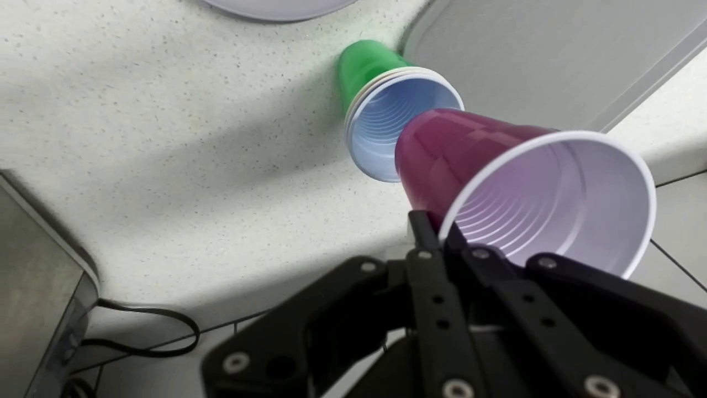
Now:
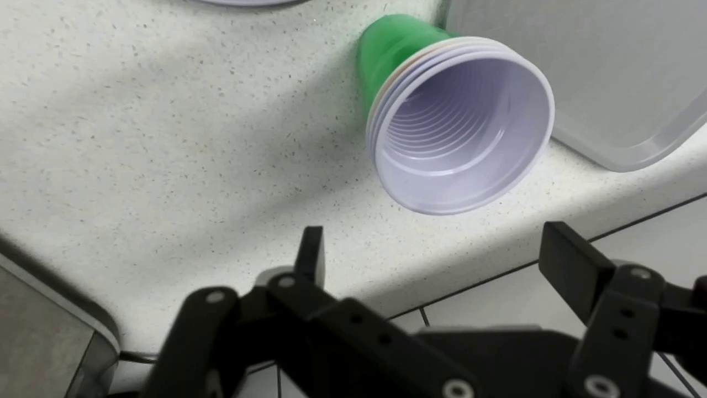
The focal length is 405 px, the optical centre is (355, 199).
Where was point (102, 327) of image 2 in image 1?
[89, 270]
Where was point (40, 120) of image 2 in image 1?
[75, 83]
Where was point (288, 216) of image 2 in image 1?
[263, 189]
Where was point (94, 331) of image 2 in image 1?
[83, 271]
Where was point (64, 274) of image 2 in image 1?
[61, 219]
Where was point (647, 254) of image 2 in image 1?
hidden
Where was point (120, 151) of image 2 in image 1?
[135, 117]
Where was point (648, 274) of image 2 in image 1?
on the gripper
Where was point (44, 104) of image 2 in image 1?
[81, 71]
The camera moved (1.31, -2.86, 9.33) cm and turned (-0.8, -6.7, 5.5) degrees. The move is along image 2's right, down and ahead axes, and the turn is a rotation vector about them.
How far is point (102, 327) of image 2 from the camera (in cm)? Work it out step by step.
Same point in image 1: (89, 270)
Lens distortion: small
Without the rotation = (89, 270) rotated by (0.8, 6.7, -5.5) degrees = (160, 281)
Shift in x = 160 - 102 = 58 px
Pixels from centre = 160 - 355 = -195 px
Depth = (focal length × move right - pixels from centre × move ahead) / shift = (405 × 1.31 - (-195) × 9.33) / 58 = (530.55 - (-1819.35)) / 58 = 2349.9 / 58 = 40.5 cm
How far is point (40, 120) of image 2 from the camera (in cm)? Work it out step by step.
Same point in image 1: (75, 83)
Lens distortion: small
Without the rotation = (75, 83) rotated by (0.8, 6.7, -5.5) degrees = (130, 109)
Shift in x = 130 - 40 = 90 px
Pixels from centre = 130 - 355 = -225 px
Depth = (focal length × move right - pixels from centre × move ahead) / shift = (405 × 1.31 - (-225) × 9.33) / 90 = (530.55 - (-2099.25)) / 90 = 2629.8 / 90 = 29.2 cm
